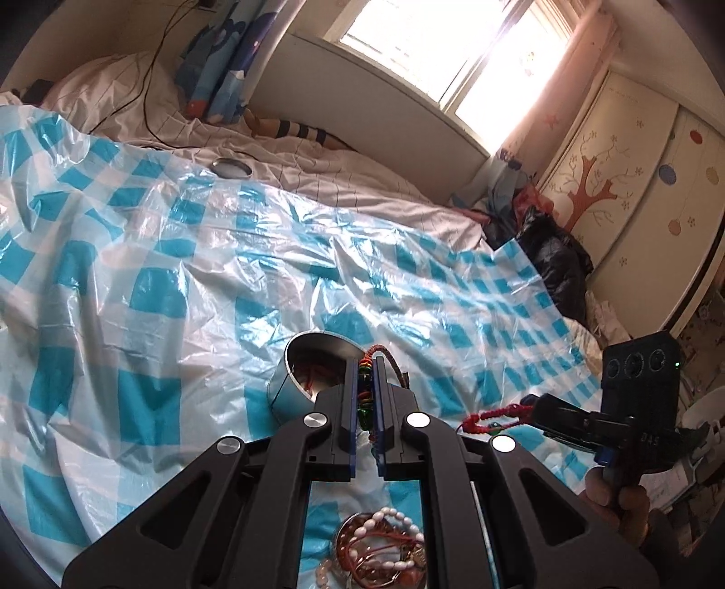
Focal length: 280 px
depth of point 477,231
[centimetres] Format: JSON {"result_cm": 105.4}
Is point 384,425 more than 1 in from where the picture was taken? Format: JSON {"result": true}
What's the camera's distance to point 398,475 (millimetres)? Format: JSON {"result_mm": 66}
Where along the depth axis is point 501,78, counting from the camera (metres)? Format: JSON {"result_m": 1.006}
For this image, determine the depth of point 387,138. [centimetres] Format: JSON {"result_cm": 103.2}
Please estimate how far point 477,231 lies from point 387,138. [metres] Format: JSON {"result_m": 0.537}
